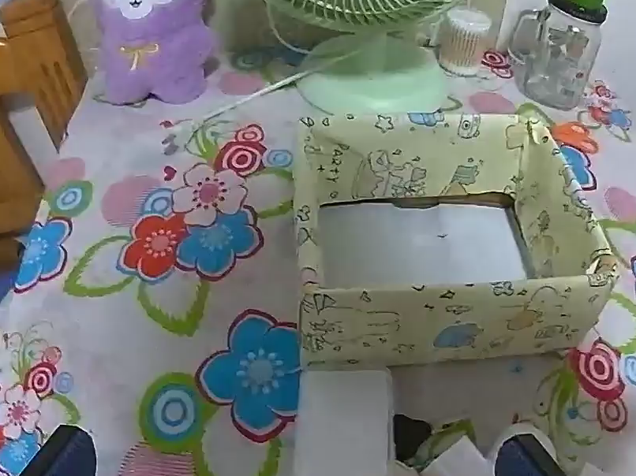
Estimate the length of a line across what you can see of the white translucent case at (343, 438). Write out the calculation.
Physical size ≈ 5.7 cm
Endpoints: (295, 438), (392, 439)
Size in the image = √((392 − 295)² + (439 − 438)²) = 97 px
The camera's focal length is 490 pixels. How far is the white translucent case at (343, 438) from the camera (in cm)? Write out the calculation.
Depth = focal length × physical size ÷ size in the image = 490 × 5.7 ÷ 97 = 28.8 cm
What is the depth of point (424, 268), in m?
0.37
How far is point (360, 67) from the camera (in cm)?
48.9
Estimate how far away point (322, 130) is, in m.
0.33
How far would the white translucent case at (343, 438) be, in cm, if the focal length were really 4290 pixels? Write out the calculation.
Depth = focal length × physical size ÷ size in the image = 4290 × 5.7 ÷ 97 = 252.1 cm
